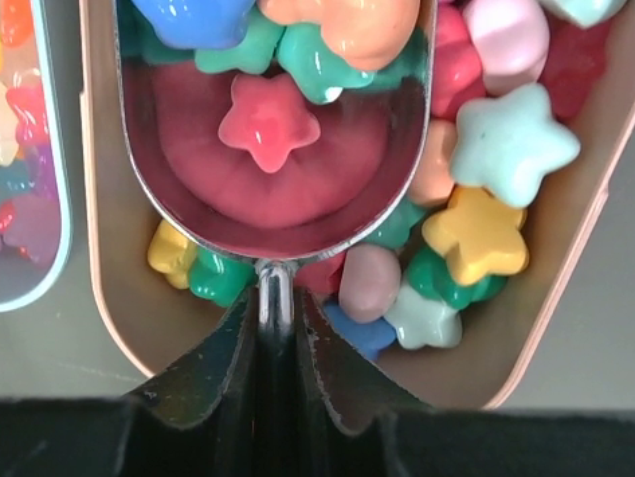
the spot at column 485, row 355 depth estimate: 13cm.
the spot at column 283, row 348 depth estimate: 11cm.
the spot at column 65, row 317 depth estimate: 19cm.
the spot at column 66, row 317 depth estimate: 19cm.
